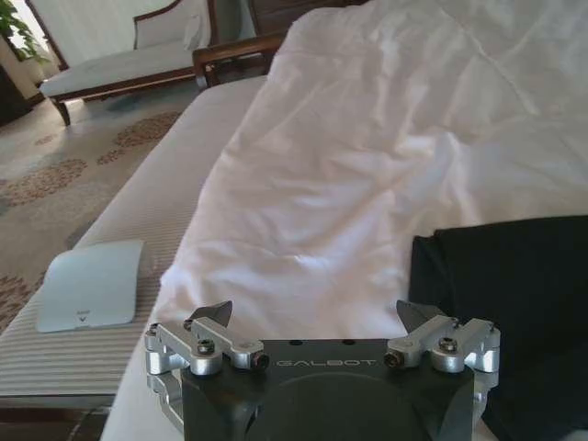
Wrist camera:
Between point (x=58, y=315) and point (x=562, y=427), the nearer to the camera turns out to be point (x=562, y=427).
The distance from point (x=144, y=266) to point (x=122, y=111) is 3036 mm.
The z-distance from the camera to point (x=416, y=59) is 763 mm.
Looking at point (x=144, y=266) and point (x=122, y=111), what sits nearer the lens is point (x=144, y=266).
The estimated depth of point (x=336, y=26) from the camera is 1217 mm.
